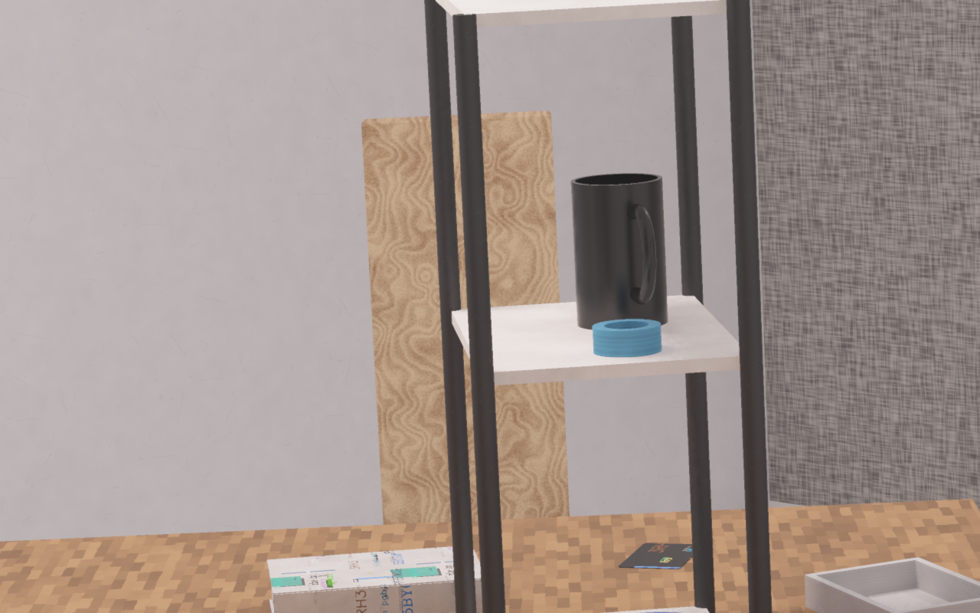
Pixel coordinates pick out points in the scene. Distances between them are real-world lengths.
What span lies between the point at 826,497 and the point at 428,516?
262.2 centimetres

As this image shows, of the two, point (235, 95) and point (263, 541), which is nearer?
point (263, 541)

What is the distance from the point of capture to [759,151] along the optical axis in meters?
6.978

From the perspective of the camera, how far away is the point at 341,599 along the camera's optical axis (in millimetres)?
2736

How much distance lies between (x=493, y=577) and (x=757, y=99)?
4.618 m

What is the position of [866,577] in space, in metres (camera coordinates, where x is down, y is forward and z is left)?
(0.216, 2.755, -0.301)

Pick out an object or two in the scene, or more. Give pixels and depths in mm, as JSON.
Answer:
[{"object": "card", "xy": [659, 556], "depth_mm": 2931}]

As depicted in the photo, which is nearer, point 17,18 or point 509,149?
point 509,149

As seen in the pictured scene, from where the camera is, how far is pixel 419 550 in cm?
285.0

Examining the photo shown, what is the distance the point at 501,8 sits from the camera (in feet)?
7.865

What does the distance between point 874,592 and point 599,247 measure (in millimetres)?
421

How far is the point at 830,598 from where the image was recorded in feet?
8.870

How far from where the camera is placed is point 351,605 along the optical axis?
107.77 inches

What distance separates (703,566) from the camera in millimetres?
2713

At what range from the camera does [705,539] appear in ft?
8.889

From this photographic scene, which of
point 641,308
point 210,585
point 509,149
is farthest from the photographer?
point 509,149

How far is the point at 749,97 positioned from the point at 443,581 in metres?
0.558

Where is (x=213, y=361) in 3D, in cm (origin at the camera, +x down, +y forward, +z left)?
(9.5, 595.7, 47.7)
